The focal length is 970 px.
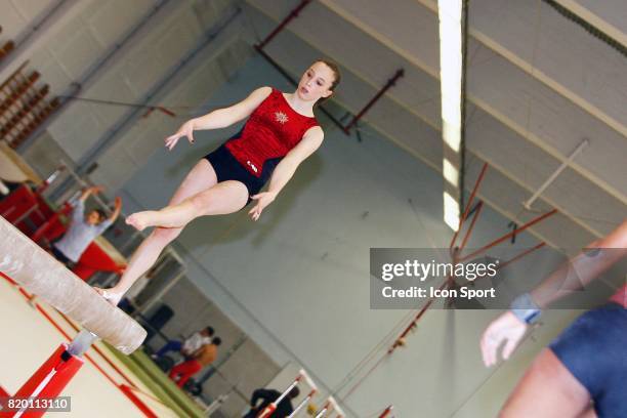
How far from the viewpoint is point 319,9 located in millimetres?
14234

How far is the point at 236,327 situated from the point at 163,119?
359 cm

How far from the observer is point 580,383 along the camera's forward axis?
376 cm

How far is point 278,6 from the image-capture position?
47.9 feet

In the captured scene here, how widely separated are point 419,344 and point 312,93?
923 cm

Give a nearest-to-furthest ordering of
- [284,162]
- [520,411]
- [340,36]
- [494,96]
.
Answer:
[520,411] → [284,162] → [494,96] → [340,36]

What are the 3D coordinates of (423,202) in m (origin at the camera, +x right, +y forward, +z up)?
(1.80, 15.78, 0.11)

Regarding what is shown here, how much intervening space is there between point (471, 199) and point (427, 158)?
8.49ft

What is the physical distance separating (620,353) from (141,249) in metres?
3.17

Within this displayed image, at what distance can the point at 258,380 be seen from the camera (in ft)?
49.8

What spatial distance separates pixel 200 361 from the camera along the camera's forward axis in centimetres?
1419

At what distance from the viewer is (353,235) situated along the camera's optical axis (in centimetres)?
1580

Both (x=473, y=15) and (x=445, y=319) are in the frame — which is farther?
(x=445, y=319)

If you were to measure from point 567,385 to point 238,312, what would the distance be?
1215cm

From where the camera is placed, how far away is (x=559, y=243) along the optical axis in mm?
14594

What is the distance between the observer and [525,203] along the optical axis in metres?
13.2

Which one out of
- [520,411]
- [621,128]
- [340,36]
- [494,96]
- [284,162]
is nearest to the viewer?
[520,411]

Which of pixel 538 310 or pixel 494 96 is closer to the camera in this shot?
pixel 538 310

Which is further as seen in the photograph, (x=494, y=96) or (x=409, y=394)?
(x=409, y=394)

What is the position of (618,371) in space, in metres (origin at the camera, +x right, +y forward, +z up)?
(1.18, 3.74, -0.63)

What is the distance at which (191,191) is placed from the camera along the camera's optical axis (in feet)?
20.1

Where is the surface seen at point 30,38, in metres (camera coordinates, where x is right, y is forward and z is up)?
(-3.50, 11.96, 2.11)

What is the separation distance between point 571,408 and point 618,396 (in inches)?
7.3
